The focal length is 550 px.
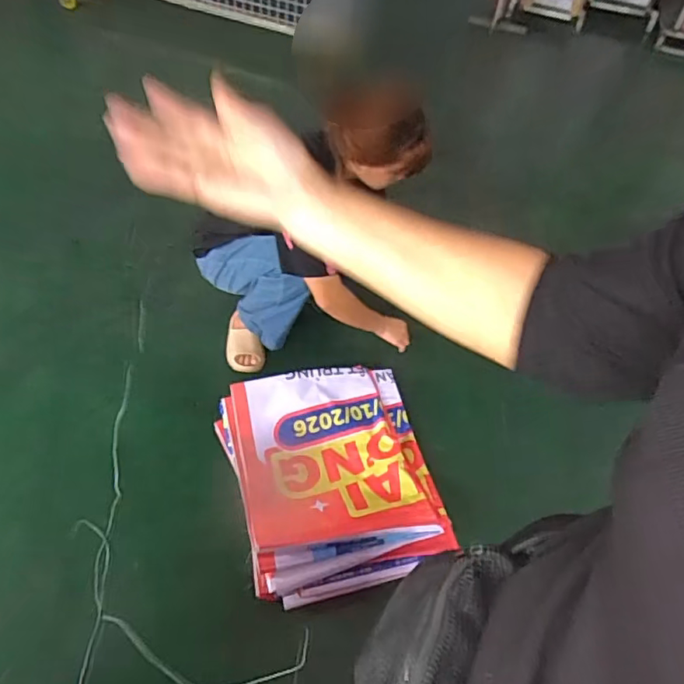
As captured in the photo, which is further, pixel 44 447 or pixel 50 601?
pixel 44 447

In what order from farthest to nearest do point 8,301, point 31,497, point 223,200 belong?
point 8,301 → point 31,497 → point 223,200

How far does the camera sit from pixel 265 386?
137.5 cm

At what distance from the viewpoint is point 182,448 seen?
136.7 cm

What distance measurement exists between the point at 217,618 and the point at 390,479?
0.466m

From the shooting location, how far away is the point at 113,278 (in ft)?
6.053

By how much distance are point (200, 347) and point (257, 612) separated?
2.355ft

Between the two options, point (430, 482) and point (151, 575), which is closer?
point (151, 575)

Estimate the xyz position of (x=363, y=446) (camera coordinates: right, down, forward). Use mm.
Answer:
(52, 255, 1336)

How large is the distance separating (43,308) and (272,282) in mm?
875

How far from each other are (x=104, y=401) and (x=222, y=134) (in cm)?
116.8

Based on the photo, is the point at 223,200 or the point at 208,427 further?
the point at 208,427

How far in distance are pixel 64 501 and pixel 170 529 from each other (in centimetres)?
26.8

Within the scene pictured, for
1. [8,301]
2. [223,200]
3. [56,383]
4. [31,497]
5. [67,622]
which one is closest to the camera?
[223,200]

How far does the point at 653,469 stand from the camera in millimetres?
211

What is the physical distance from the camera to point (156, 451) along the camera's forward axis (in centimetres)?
135.1

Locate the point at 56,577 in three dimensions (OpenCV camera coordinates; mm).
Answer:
(-608, 500, 1166)

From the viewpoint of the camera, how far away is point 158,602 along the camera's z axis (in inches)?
43.62

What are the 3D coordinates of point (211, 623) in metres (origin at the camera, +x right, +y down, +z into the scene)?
(-0.263, 0.568, 1.105)

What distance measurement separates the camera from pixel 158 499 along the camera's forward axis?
1278 mm

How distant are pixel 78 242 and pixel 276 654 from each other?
56.14 inches

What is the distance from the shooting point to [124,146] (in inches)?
15.75

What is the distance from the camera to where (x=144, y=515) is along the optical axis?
124.6cm
